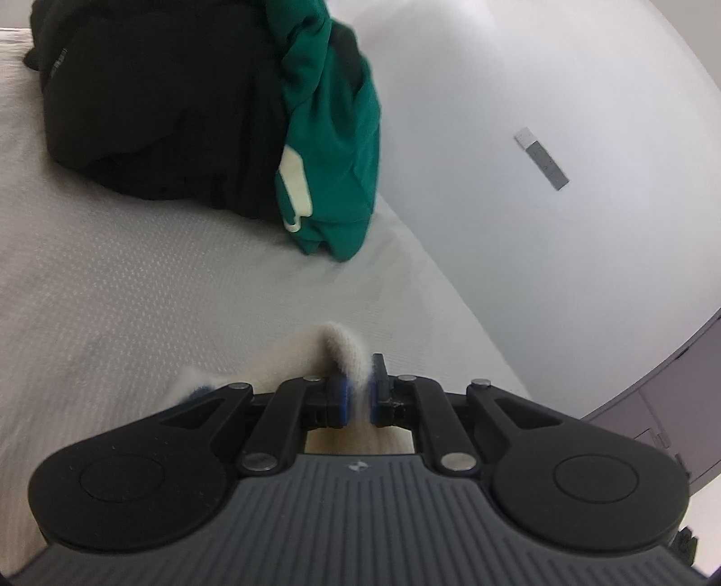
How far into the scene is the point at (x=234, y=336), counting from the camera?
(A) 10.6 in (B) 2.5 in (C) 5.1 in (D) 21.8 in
A

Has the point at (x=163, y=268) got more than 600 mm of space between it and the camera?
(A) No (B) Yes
A

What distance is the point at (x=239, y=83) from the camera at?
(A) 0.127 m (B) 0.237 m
B

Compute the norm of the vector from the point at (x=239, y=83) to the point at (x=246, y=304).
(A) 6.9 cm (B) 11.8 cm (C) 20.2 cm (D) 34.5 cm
C

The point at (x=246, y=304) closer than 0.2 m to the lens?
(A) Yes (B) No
B

